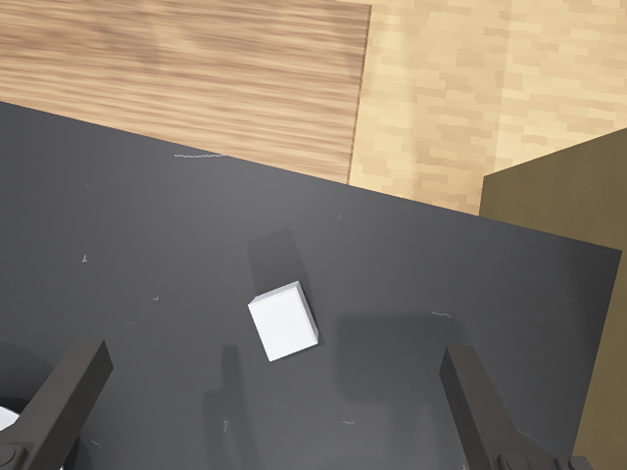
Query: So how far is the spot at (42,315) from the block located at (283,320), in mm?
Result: approximately 163mm
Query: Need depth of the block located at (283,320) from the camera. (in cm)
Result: approximately 23.6cm
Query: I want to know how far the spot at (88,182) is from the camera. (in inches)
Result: approximately 10.7in
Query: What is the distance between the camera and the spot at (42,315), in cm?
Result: approximately 27.2cm
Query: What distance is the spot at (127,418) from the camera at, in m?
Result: approximately 0.272m
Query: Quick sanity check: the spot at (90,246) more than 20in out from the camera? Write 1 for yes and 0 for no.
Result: 0
